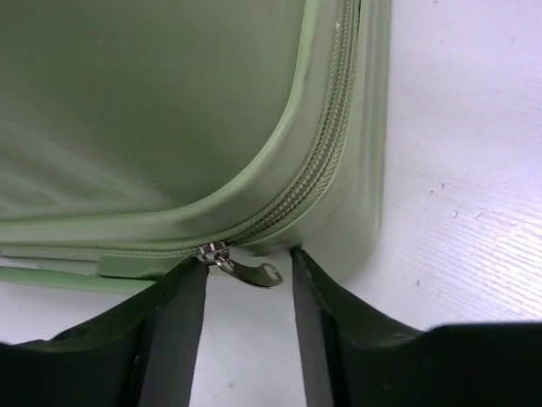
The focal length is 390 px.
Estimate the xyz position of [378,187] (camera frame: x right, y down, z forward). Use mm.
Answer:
(63, -10, 231)

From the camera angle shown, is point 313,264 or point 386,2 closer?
point 313,264

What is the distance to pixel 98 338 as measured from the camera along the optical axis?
6.9 centimetres

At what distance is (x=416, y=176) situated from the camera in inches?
8.92

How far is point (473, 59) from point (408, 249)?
12.4cm

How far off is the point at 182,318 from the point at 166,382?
19 millimetres

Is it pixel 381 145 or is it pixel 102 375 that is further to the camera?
pixel 381 145

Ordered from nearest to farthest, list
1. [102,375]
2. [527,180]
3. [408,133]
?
[102,375]
[527,180]
[408,133]

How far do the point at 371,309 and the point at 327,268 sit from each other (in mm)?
138

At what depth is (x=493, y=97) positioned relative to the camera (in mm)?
224

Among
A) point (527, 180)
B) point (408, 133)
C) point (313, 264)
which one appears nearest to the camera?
point (313, 264)

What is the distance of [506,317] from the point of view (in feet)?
0.60

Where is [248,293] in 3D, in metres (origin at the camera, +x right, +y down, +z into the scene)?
(-0.014, 0.058, 0.248)

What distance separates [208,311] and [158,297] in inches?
6.60

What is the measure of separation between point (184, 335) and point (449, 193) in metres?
0.17

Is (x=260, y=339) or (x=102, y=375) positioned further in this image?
(x=260, y=339)

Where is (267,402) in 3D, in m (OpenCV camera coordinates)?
(-0.002, 0.114, 0.220)

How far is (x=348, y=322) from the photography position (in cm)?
7.9

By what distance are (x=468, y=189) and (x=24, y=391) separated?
220 millimetres

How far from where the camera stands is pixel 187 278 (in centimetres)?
11.3

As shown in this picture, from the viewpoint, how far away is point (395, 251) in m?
0.22

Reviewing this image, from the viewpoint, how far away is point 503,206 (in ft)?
0.66

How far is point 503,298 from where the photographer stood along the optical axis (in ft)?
0.62
